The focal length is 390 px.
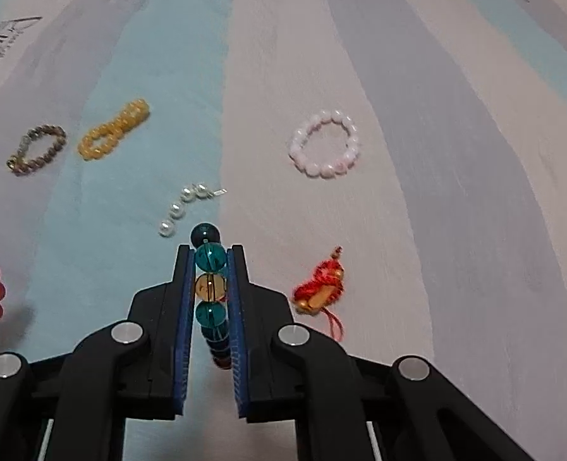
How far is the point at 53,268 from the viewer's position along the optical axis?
25.8cm

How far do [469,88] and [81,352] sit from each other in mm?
476

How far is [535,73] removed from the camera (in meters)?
0.453

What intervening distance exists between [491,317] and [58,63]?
0.542 metres

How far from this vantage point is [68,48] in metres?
0.423

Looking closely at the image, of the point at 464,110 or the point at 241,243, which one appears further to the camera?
the point at 464,110

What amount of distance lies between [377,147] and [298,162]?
8.0 cm

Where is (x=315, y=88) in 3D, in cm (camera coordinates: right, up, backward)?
(3.6, 14.7, -39.1)

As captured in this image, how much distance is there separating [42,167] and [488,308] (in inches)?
15.69

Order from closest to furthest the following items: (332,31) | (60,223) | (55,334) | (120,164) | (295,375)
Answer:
(295,375), (55,334), (60,223), (120,164), (332,31)

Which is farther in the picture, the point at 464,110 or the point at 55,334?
the point at 464,110

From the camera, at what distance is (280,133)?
0.346m

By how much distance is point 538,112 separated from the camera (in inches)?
15.75

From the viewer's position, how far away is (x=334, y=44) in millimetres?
451

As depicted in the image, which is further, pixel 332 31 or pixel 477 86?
pixel 332 31

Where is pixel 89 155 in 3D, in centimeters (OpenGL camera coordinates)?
(-17.5, 6.5, -31.7)

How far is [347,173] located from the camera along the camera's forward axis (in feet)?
1.070

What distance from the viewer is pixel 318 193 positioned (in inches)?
12.35

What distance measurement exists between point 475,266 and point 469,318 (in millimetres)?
45

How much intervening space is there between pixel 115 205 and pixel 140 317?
0.235 metres

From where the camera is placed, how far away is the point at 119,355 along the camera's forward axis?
0.227 ft

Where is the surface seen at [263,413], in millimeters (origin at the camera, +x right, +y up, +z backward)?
(-3, -36, -70)

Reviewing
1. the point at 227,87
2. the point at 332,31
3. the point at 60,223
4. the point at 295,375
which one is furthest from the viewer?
the point at 332,31
